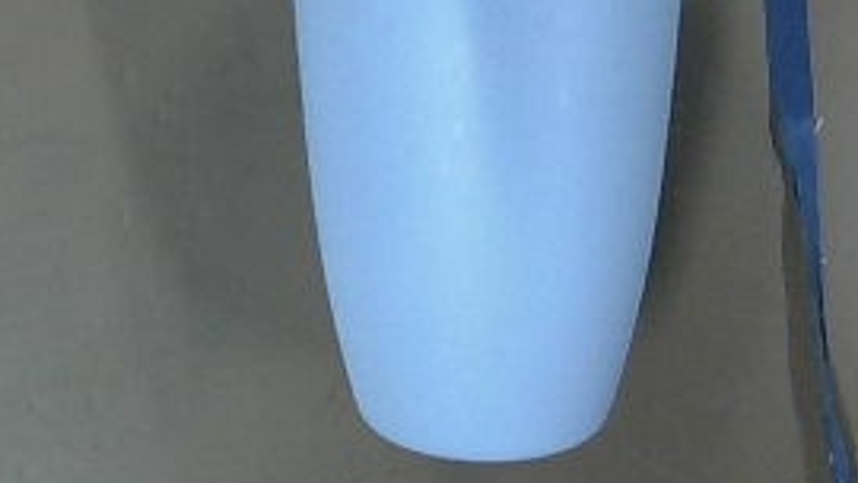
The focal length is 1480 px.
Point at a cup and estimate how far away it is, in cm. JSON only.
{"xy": [484, 39], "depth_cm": 26.8}
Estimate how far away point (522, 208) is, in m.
0.277
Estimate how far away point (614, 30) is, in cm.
27.1
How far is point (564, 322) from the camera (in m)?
0.284
